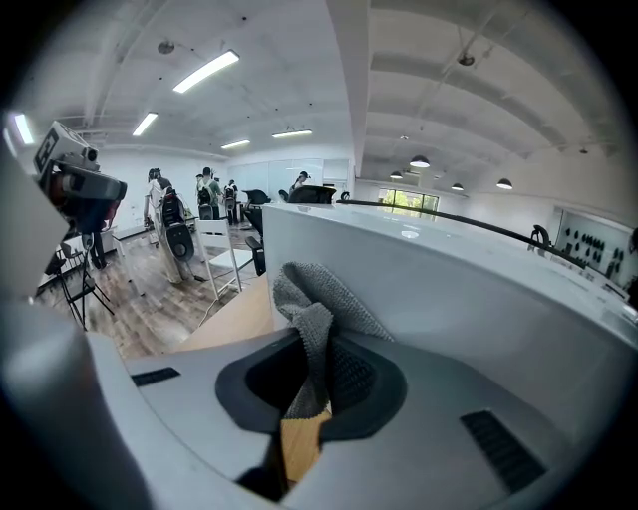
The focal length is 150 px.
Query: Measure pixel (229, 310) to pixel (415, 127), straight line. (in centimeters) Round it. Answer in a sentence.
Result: Taking depth into account, pixel (229, 310) and pixel (415, 127) are 539 centimeters apart.
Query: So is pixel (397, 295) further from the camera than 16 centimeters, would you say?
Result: no
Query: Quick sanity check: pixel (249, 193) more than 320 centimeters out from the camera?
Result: no
